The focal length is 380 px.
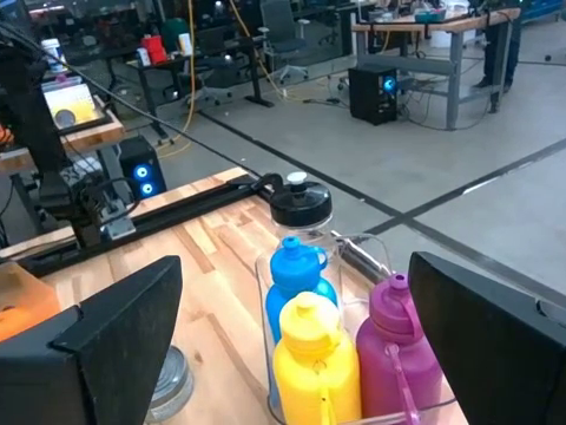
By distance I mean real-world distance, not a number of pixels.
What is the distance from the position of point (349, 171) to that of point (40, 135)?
2.499 meters

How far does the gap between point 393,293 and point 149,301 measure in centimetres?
25.7

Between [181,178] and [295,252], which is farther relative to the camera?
[181,178]

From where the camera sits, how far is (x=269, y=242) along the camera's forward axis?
28.29 inches

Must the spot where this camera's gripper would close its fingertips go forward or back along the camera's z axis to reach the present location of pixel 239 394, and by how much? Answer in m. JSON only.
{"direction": "forward", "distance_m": 0.345}

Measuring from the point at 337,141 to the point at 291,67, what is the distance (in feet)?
5.599

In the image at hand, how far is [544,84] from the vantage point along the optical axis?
410.3 centimetres

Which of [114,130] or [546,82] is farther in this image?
[546,82]

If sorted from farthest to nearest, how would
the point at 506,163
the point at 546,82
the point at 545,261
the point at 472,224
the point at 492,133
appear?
the point at 546,82
the point at 492,133
the point at 506,163
the point at 472,224
the point at 545,261

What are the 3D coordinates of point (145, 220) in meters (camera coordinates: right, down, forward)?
(-0.299, 0.017, 0.825)

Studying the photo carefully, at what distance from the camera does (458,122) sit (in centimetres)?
352.4

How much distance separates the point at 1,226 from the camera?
1.615 m

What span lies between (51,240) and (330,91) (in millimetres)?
4229

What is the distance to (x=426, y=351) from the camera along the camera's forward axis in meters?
0.306

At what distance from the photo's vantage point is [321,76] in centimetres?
504.4

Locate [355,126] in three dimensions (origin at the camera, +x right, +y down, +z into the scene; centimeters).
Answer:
(69.6, -82.6, 376.0)

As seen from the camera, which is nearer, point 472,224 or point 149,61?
point 472,224

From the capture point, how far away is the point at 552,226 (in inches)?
82.97

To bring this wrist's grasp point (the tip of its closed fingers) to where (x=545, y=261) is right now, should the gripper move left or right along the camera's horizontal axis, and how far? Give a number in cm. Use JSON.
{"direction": "right", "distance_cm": 124.8}

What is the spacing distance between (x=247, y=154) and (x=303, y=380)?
10.194ft

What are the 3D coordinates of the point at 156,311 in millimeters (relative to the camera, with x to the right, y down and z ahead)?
(-29, 23, 87)

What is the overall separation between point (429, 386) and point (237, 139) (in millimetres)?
3534

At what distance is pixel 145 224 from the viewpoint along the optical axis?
0.808m

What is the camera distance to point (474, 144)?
3.096 m

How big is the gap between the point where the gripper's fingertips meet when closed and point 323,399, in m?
0.220

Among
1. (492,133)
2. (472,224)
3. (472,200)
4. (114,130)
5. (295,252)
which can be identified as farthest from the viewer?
(492,133)

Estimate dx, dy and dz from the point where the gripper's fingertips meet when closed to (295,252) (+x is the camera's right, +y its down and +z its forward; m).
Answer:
(0.005, 0.018, 0.249)
